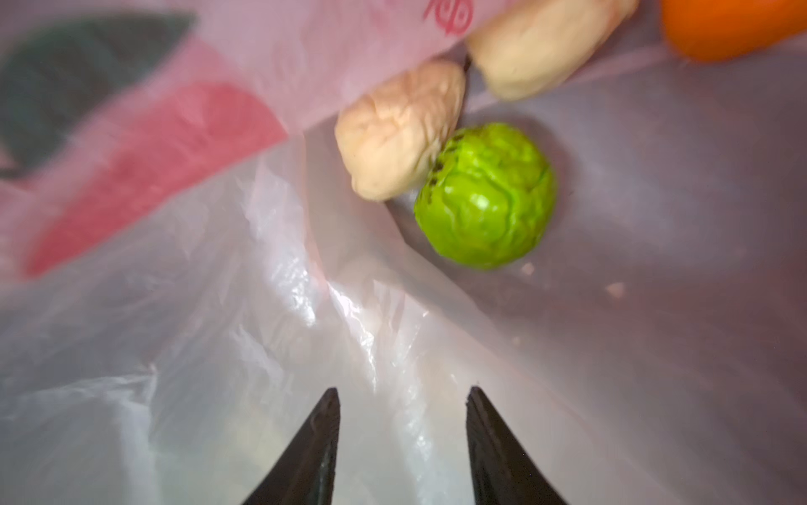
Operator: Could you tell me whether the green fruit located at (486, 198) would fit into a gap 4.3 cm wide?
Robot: No.
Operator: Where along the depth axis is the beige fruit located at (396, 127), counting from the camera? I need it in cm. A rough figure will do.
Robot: About 14 cm.
